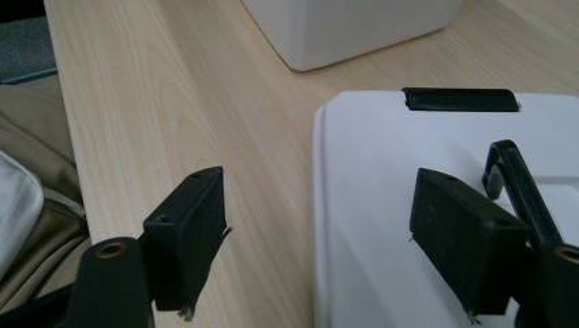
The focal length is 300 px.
1. Which half of the picture (left or right) would you mask so that the flat white lid at (411,156) disappears?
Right.
2. Would the claim 'the black handle at (519,185) sits to the left of the flat white lid at (411,156) from the camera's view' be a mistake?
Yes.
3. A robot reported the black latch at (459,100) as the more distant object compared with the black handle at (519,185). Was that report accurate?
Yes.
4. Which half of the photo, right or left, would you crop off to keep the black handle at (519,185)?
Left.
